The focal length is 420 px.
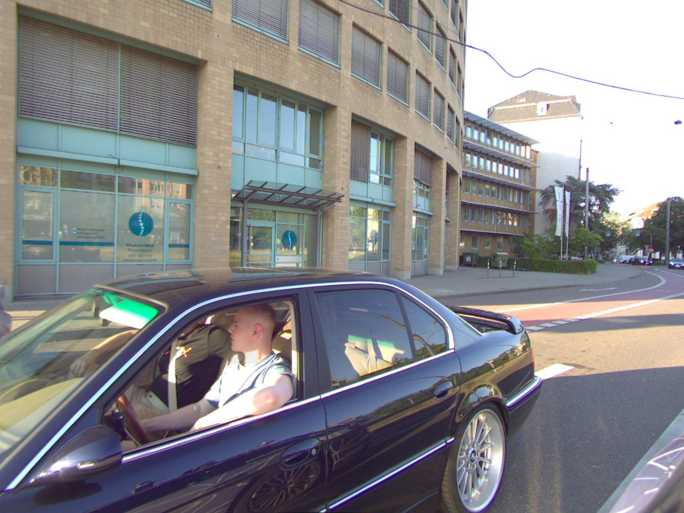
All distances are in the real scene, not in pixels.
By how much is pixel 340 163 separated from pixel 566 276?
2111cm

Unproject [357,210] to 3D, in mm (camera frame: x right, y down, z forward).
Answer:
(821, -2356, 22843)

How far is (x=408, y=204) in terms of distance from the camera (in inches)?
828

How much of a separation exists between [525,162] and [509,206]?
845cm

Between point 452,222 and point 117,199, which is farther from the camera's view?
point 452,222

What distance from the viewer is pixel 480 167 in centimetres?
5066

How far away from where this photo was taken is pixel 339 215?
16.7m

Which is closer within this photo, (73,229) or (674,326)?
(674,326)

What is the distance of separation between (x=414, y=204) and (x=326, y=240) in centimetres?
836

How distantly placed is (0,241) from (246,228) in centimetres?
846

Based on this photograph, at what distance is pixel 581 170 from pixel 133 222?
63554mm

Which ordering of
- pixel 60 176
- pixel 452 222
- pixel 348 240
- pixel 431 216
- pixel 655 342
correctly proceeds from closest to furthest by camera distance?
pixel 655 342 < pixel 60 176 < pixel 348 240 < pixel 431 216 < pixel 452 222

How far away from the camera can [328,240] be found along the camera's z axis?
16760 mm

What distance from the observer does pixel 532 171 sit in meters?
61.6

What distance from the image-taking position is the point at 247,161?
47.3ft

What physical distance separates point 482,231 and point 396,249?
3342 centimetres

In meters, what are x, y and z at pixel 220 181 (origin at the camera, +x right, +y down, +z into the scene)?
(-3.76, -2.25, 12.92)

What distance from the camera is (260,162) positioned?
48.5ft

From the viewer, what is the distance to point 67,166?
1091cm

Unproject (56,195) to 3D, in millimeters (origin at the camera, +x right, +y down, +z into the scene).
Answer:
(-7505, -1544, 10788)

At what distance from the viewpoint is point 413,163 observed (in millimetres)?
21388

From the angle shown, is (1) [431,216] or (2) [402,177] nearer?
(2) [402,177]

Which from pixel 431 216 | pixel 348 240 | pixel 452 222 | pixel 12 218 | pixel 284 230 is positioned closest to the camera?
pixel 12 218
